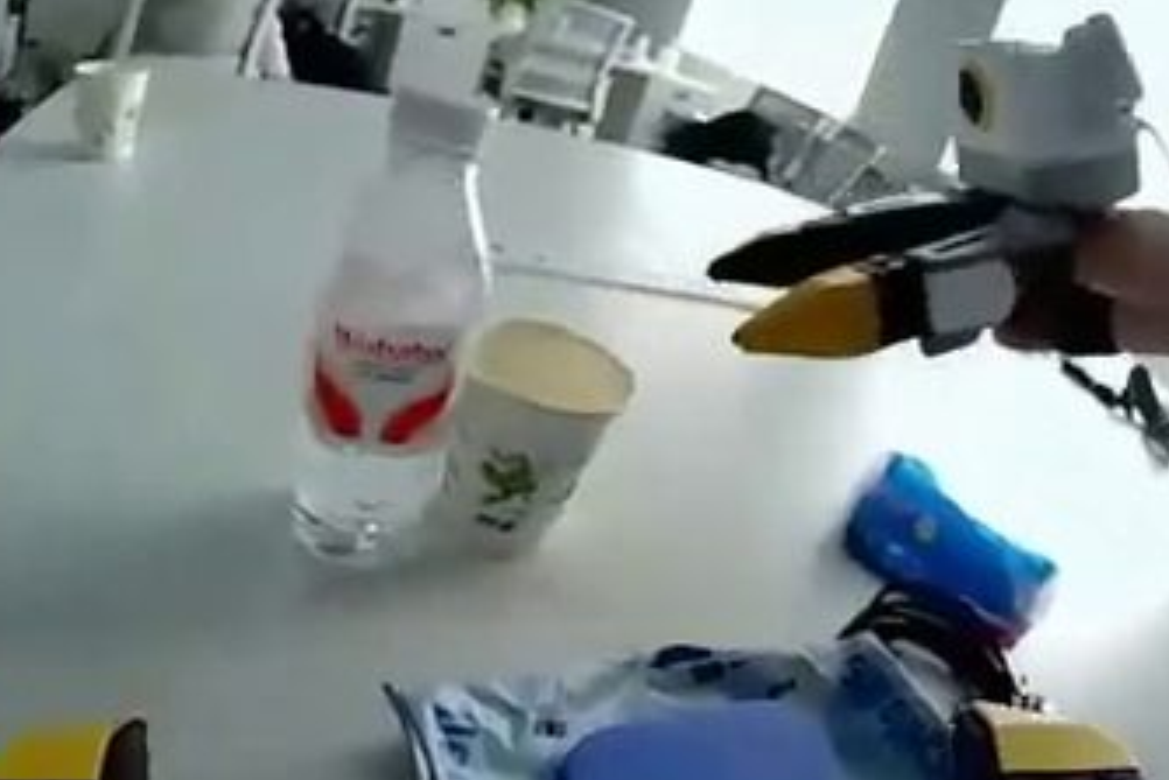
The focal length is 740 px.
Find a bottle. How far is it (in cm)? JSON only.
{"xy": [404, 299], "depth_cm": 22.0}
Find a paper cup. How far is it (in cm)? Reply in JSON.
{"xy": [519, 403], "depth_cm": 26.6}
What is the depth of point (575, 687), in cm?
25.0
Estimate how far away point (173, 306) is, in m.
0.398
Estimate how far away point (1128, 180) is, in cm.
20.5
